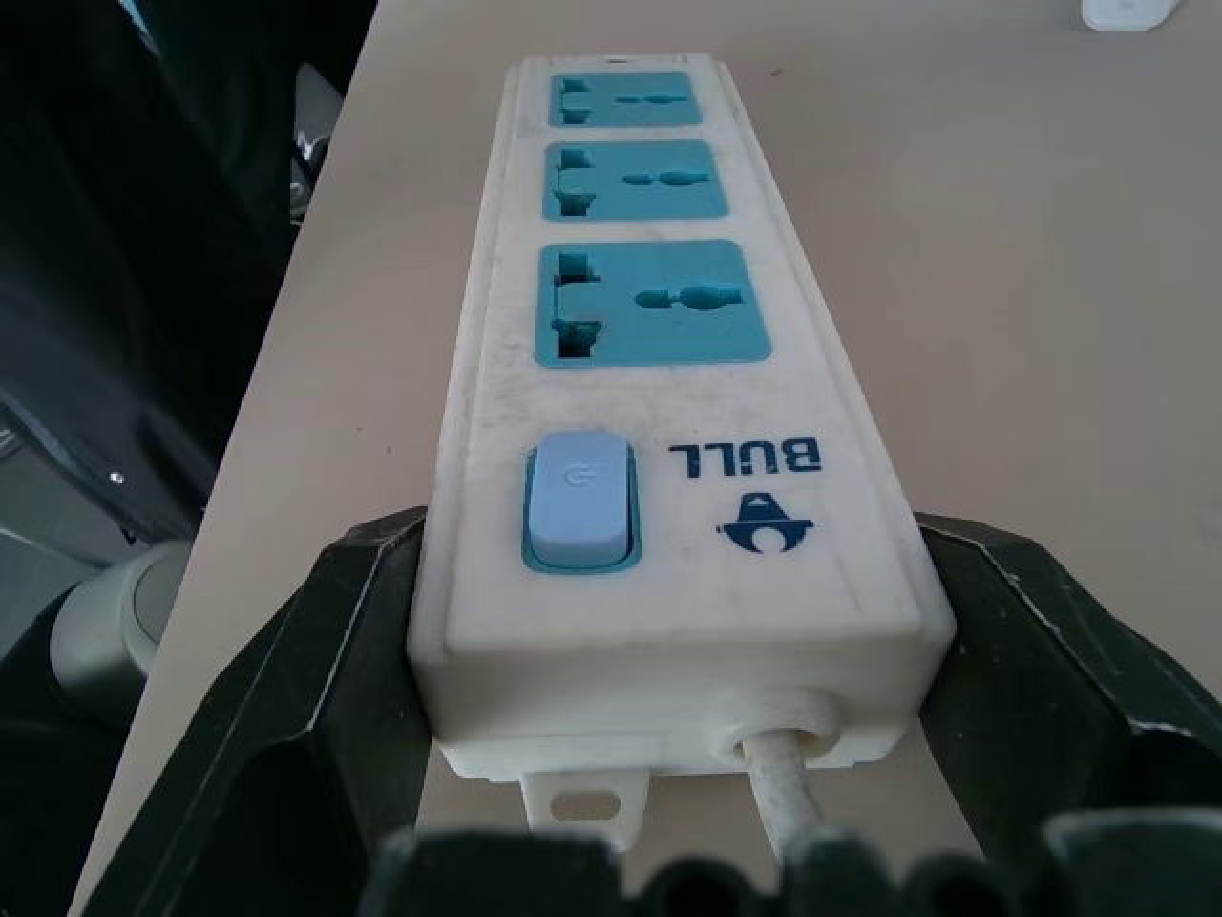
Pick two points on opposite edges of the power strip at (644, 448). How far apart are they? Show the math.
Actual size ≈ 5.5 cm
Edges: (443, 416), (901, 491)
Size in pixels = √((901 − 443)² + (491 − 416)²) = 464 px
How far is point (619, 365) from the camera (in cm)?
9.9
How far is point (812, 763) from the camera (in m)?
0.087
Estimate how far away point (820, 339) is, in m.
0.103
